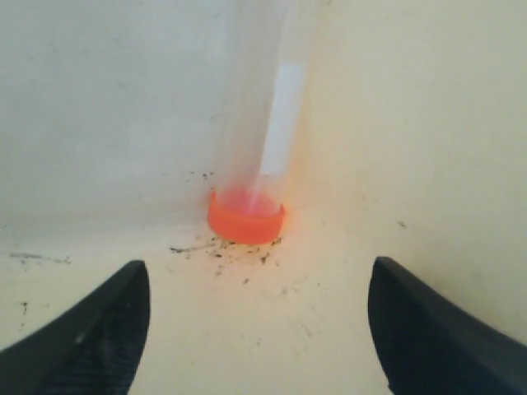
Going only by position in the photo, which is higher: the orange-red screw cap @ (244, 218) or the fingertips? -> the orange-red screw cap @ (244, 218)
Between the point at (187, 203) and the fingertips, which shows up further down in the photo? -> the fingertips
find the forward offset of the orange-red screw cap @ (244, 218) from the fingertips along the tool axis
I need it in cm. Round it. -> about 8 cm
